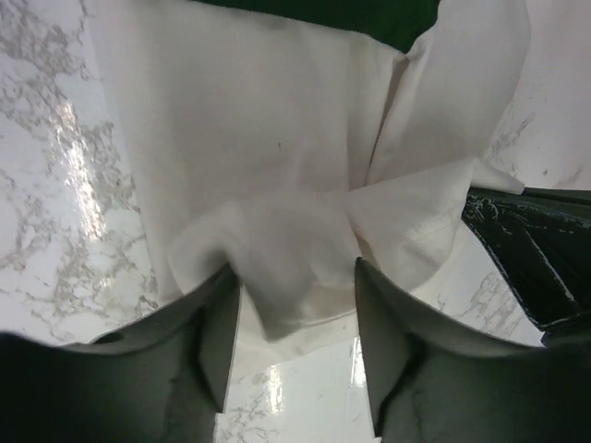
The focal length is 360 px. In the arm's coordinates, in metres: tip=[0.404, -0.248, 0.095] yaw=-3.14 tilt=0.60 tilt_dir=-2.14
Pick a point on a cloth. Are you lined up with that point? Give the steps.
Cloth: pixel (298, 148)
Where the gripper would land, going straight down: (296, 267)
Offset right in the picture ≈ 0.030 m
Offset up in the picture ≈ 0.034 m
Picture right, in the arm's axes = (cos(yaw), sin(yaw)) = (cos(-3.14), sin(-3.14)) = (-1.000, -0.002)
Picture up, in the arm's axes = (-sin(yaw), cos(yaw)) = (0.002, -1.000)
Move = offset right × picture right + offset up × picture up = 0.030 × (-1.000, -0.002) + 0.034 × (0.002, -1.000) = (-0.030, -0.034) m
Goal = tip + move = (0.404, -0.248) + (-0.030, -0.034) = (0.374, -0.282) m
Length of the move = √((-0.030)² + (-0.034)²) = 0.045 m
Lined up (within 0.02 m)? 0.045 ≥ 0.02, so no
